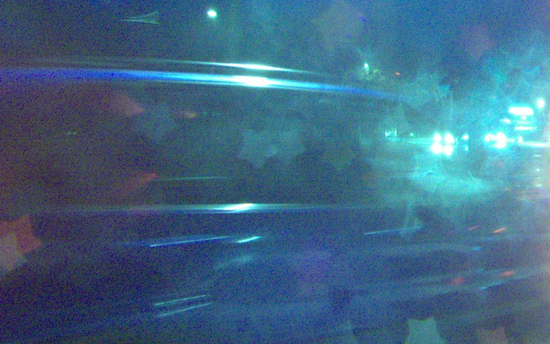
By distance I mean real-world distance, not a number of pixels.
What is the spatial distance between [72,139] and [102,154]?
0.10m

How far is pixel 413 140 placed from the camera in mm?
2244

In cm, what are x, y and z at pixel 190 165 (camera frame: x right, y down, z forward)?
(-30, -2, 180)

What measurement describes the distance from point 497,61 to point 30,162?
8042 centimetres

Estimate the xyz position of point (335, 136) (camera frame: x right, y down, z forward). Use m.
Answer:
(0.27, -0.15, 2.07)

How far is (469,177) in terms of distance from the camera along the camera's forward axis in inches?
93.3

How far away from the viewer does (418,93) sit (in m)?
2.33

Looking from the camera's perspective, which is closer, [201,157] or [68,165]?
[68,165]

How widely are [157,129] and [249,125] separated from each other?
35cm

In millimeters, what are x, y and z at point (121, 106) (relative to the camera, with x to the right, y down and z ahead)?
(-552, -233, 1831)

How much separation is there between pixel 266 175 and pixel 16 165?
1.57m

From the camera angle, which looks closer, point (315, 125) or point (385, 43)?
point (315, 125)

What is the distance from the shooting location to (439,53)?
216ft

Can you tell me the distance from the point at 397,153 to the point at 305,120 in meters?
0.45

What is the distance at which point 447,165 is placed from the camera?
215 cm

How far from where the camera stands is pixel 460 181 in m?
2.09

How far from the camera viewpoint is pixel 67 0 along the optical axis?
169 centimetres

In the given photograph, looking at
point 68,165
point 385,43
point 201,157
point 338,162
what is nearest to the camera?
point 68,165

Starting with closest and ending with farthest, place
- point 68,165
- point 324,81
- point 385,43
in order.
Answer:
1. point 68,165
2. point 324,81
3. point 385,43

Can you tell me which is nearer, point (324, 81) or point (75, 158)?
point (75, 158)

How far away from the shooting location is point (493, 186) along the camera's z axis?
7.53 ft

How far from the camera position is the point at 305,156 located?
210 centimetres

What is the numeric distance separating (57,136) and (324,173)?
100 cm
